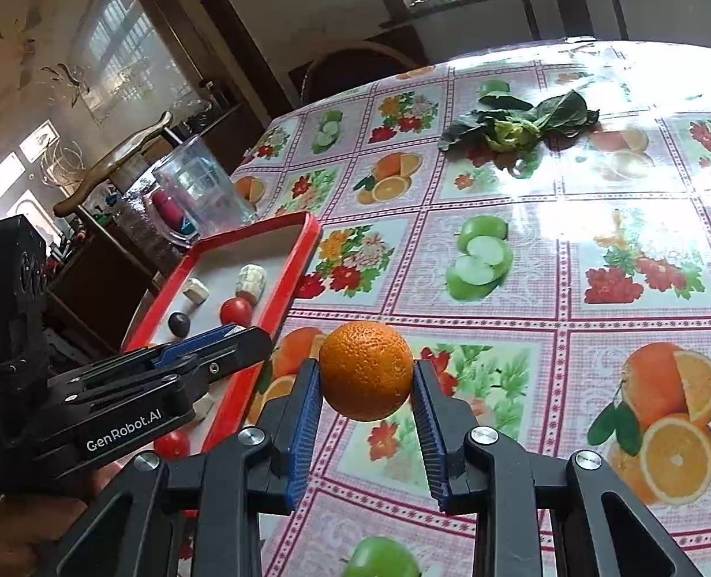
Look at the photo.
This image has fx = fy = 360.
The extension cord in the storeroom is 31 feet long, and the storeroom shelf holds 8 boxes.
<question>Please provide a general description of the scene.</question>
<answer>A black gripper holds an orange above a table covered with a cloth printed with fruit and flowers. A red-rimmed tray holding small red, white and dark items lies to the left, near a clear jug. Some leafy greens rest farther back on the table.</answer>
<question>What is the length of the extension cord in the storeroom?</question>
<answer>The extension cord in the storeroom is 31 feet long.</answer>
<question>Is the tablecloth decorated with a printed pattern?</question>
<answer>Yes, the tablecloth bears a printed pattern.</answer>
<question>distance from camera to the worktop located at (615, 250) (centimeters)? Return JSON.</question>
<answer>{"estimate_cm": 19.5}</answer>
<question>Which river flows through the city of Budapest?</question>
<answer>The Danube.</answer>
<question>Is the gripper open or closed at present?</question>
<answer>Closed around an orange.</answer>
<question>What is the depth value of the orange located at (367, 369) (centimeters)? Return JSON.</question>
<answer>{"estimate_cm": 11.0}</answer>
